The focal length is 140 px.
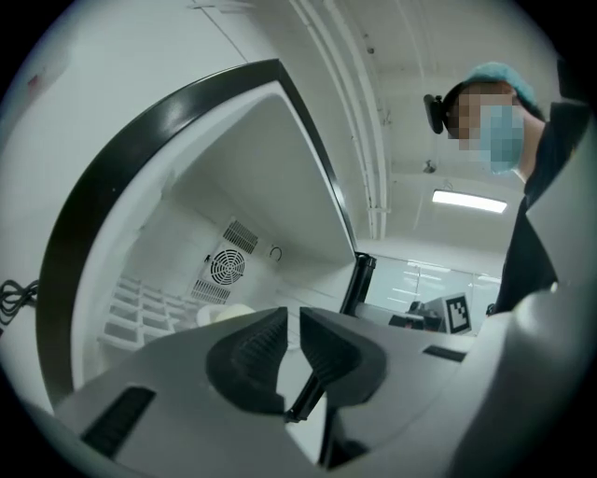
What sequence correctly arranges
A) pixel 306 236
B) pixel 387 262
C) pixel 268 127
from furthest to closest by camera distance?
pixel 387 262 → pixel 306 236 → pixel 268 127

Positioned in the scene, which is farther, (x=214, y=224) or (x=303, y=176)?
(x=214, y=224)

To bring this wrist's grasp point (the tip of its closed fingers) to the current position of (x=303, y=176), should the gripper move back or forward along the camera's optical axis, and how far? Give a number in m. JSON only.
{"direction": "forward", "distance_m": 0.058}

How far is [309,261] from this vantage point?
15.78 inches

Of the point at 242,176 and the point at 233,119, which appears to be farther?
the point at 242,176

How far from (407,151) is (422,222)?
4.820 ft

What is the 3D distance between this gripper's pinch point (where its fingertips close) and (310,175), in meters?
0.141

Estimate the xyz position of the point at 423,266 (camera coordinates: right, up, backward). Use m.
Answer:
(2.221, -0.489, -1.995)

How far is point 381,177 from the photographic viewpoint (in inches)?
60.61

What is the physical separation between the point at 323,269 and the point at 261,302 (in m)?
0.203

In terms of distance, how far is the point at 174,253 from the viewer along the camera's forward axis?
199mm

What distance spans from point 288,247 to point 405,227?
9.965ft

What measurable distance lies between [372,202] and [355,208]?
1.571ft

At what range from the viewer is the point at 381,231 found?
2430 millimetres

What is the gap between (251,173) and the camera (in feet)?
0.630

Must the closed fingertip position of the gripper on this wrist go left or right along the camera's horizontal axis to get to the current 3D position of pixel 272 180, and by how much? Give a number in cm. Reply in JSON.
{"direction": "left", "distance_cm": 4.4}

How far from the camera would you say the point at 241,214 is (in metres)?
0.299

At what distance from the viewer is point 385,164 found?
1.782 m

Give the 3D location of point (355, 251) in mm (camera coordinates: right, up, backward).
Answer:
(141, -31, -328)

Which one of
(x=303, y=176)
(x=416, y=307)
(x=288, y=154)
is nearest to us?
(x=288, y=154)

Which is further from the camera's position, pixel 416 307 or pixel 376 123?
pixel 376 123

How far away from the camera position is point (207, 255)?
249mm

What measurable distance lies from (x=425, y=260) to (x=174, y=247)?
3.115 meters

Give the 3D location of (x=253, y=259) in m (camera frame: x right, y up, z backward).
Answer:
(-0.113, -0.050, -0.342)

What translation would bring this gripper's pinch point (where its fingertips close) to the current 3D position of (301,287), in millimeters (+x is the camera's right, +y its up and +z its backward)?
(2, -77, -261)

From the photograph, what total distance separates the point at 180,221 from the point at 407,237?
10.485 feet

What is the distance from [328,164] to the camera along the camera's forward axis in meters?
0.162
